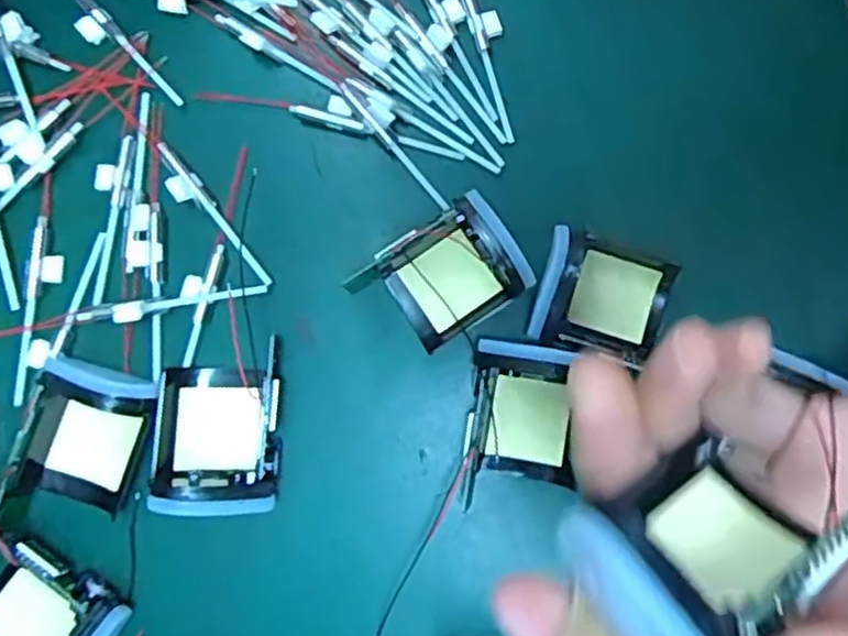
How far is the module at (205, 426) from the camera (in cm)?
23.1
